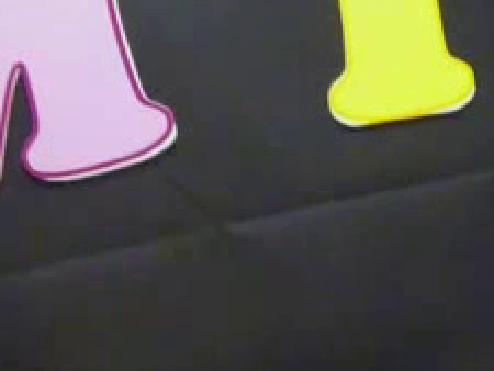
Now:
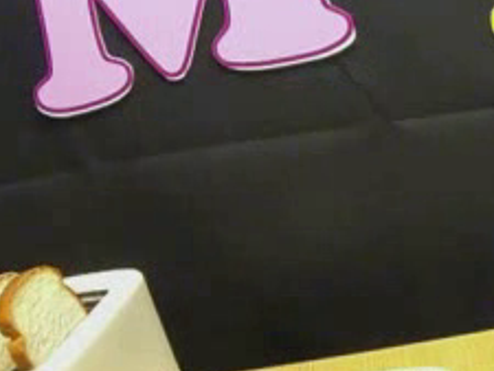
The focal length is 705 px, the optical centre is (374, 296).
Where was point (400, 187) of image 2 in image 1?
[238, 296]
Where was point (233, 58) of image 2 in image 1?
[45, 167]
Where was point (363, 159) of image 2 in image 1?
[193, 268]
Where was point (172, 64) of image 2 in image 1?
out of view
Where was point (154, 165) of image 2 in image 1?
out of view
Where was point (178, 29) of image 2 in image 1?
out of view
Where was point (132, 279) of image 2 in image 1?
out of view
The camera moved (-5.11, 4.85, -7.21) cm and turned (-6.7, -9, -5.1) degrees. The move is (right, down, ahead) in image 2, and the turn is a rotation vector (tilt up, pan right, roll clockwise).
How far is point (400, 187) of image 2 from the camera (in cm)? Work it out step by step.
Same point in image 1: (238, 296)
Lens distortion: too large to triangulate
Depth by eye ≈ 78.0 cm
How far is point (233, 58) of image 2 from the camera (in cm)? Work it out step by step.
Same point in image 1: (45, 167)
Lens distortion: too large to triangulate
Depth by eye ≈ 70.0 cm
